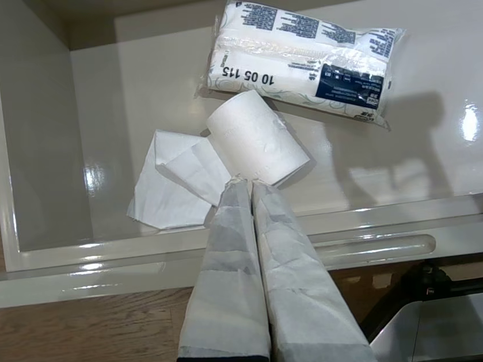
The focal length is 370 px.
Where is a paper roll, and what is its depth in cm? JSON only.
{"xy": [262, 154], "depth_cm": 39.0}
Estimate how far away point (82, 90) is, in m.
0.46
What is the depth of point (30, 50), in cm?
36.2
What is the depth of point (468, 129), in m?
0.42
